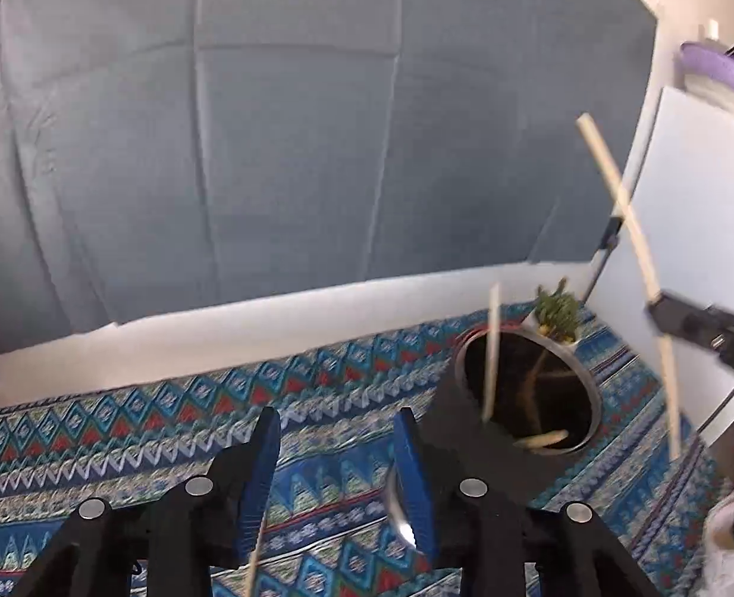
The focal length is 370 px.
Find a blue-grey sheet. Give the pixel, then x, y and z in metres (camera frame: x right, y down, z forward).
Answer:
(278, 147), at (-0.089, -0.157, 0.350)

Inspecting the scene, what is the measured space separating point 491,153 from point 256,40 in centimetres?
33.4

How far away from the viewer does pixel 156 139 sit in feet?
0.944

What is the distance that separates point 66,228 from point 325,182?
29.4cm

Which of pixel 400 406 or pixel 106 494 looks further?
pixel 400 406

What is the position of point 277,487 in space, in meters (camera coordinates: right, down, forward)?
(-0.074, 0.160, 0.276)

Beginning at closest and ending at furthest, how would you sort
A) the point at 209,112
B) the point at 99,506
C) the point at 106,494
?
1. the point at 99,506
2. the point at 106,494
3. the point at 209,112

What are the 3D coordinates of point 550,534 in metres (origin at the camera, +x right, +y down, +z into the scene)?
(0.042, 0.050, 0.060)

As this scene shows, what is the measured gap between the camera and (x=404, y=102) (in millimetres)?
372

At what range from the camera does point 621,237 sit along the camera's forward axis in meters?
0.724

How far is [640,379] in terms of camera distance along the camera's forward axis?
458mm

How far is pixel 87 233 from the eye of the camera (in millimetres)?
304

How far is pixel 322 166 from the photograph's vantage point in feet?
1.261

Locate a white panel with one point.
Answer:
(706, 249)

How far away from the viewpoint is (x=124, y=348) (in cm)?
40.2

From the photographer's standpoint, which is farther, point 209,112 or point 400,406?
point 400,406

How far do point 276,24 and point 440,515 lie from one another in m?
0.380

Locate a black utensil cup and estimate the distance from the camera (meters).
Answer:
[527,391], 0.246 meters

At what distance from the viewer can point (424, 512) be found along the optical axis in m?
0.073

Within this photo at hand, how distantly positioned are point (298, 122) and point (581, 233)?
61.1 centimetres
